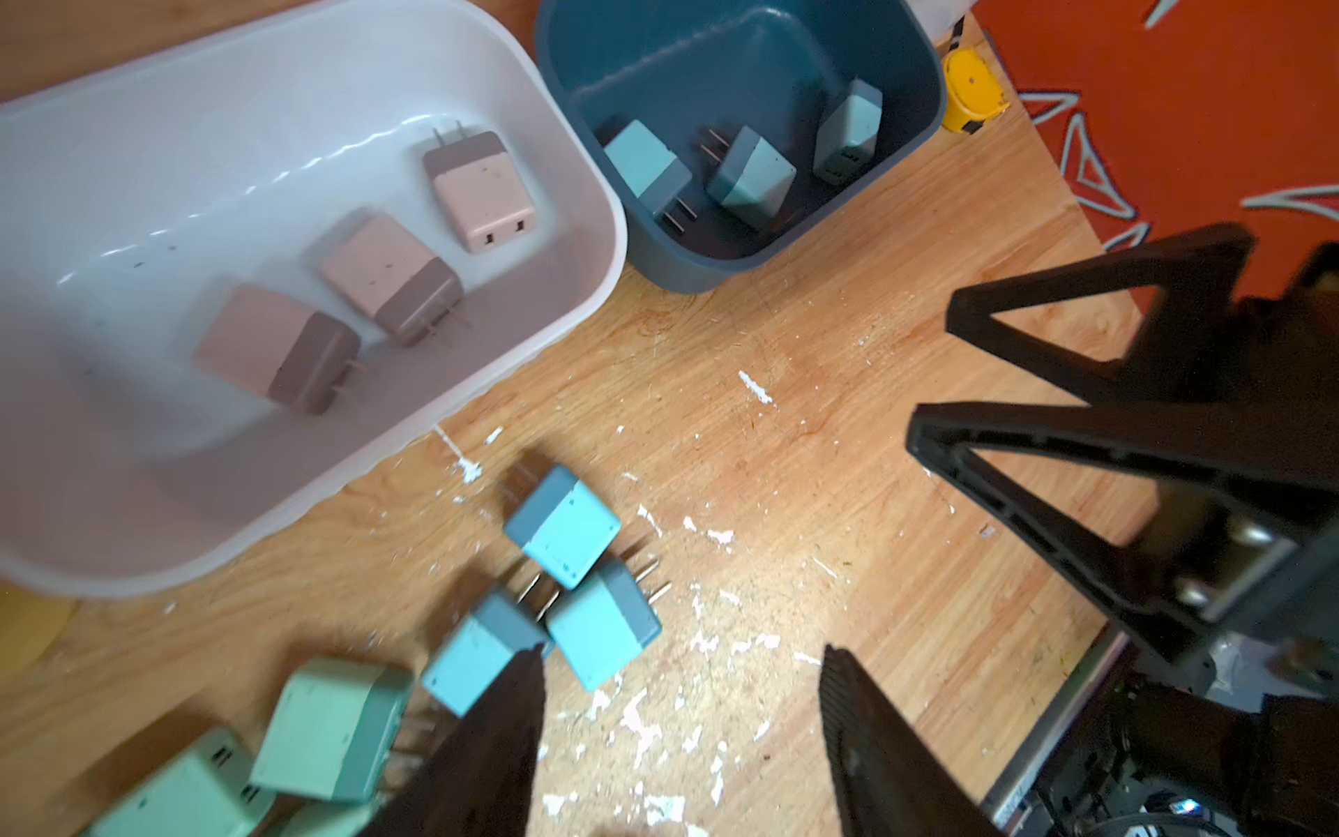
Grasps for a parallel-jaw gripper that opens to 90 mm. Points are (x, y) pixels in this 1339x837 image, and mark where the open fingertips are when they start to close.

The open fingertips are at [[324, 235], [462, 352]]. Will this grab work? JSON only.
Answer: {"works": true}

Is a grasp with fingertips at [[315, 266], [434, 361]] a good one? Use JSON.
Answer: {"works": true}

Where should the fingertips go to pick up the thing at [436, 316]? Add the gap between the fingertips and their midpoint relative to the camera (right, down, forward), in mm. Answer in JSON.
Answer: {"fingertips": [[342, 238], [457, 338]], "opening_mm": 71, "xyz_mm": [-141, -55, 239]}

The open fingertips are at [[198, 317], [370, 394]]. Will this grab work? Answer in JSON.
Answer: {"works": true}

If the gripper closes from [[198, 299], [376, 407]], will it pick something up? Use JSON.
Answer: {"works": true}

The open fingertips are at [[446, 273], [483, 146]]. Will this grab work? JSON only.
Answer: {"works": false, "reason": "blocked"}

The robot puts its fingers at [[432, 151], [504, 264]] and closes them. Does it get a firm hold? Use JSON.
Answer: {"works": true}

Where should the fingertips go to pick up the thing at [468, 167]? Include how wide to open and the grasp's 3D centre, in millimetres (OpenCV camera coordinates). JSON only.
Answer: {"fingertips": [[434, 143], [495, 273]], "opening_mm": 74, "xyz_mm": [-115, -100, 255]}

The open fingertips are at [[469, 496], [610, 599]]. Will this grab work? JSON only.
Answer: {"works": false, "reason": "finger_hits_object"}

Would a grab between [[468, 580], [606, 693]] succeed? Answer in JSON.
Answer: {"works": true}

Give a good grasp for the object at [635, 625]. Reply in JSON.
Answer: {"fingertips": [[537, 654], [597, 476]]}

